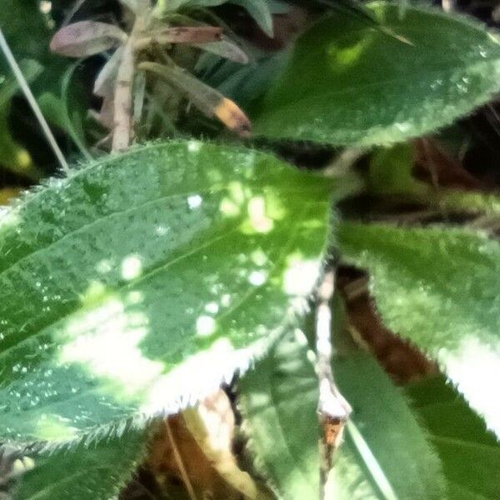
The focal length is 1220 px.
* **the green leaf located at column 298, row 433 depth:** 23.4 centimeters
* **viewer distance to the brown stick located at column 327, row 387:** 20.9 centimeters
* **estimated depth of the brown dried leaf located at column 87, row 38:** 22.5 centimeters
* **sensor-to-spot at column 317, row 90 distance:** 24.3 centimeters
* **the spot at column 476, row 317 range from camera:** 22.0 centimeters
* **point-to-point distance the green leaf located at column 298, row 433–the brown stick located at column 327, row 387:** 2.8 centimeters
